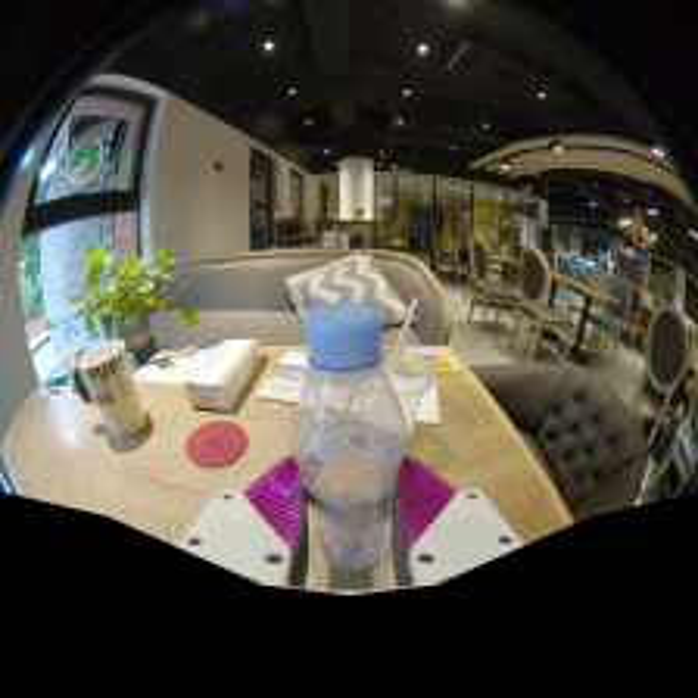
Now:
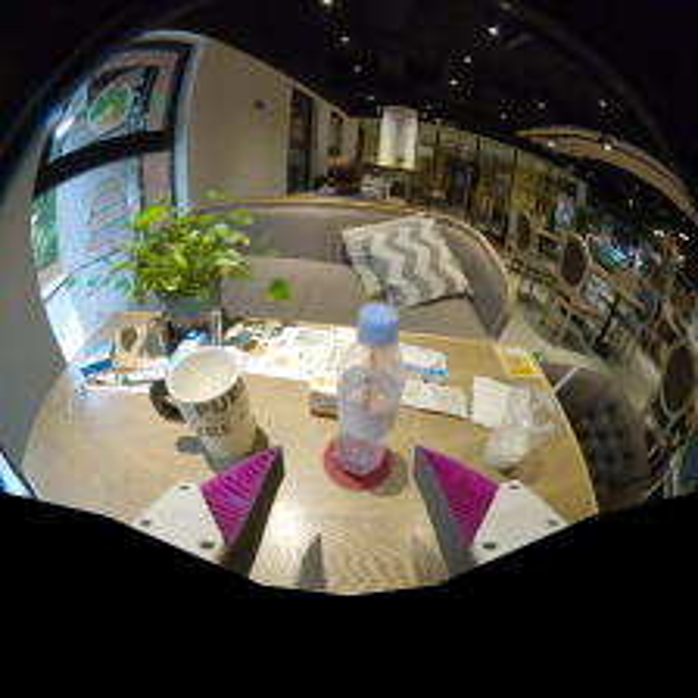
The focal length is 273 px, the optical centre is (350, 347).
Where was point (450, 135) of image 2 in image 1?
[408, 181]
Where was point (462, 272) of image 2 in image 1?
[402, 301]
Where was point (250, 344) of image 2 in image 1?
[167, 363]
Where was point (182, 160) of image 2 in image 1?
[146, 221]
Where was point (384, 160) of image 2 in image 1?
[344, 214]
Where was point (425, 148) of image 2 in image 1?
[384, 197]
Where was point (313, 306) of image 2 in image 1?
hidden
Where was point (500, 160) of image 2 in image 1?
[457, 197]
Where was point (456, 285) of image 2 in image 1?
[395, 314]
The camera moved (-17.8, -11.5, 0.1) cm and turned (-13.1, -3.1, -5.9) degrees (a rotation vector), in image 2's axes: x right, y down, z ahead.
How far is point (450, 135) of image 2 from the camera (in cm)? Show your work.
In image 1: (408, 181)
Lens distortion: too large to triangulate
Depth ≈ 412.2 cm
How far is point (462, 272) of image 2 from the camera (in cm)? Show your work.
In image 1: (402, 301)
Lens distortion: too large to triangulate
Depth ≈ 120.5 cm
